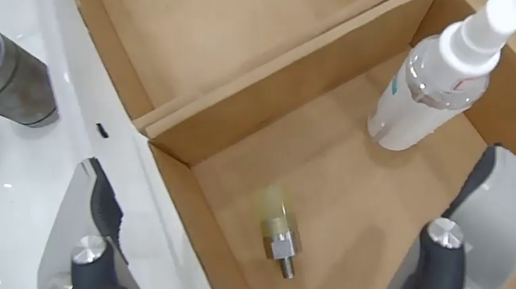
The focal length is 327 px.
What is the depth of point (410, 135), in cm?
20.1
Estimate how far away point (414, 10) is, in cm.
21.2
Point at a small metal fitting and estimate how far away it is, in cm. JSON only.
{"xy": [280, 237], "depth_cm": 21.0}
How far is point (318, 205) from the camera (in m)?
0.232
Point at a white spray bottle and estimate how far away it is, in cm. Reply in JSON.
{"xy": [443, 77], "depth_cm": 14.2}
